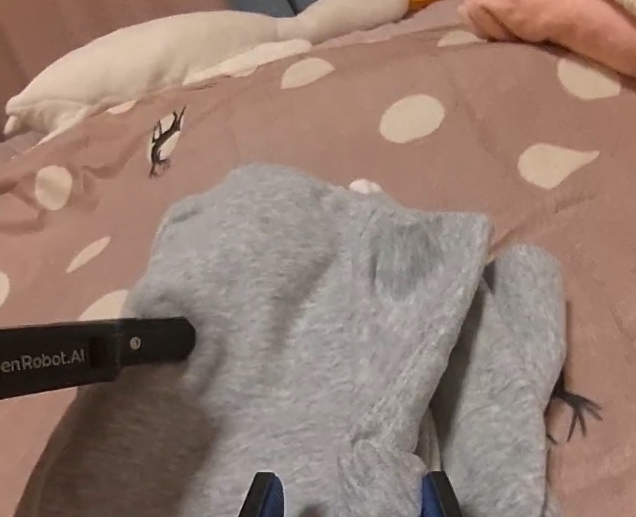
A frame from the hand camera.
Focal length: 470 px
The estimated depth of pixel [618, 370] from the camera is 16.2 centimetres.
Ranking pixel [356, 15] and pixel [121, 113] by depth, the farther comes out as pixel [356, 15].
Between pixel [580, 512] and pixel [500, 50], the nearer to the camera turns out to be pixel [580, 512].
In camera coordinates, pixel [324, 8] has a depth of 86.6 centimetres.
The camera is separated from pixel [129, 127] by 64.0 centimetres.
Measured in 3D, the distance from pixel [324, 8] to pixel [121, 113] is 45.9 centimetres.
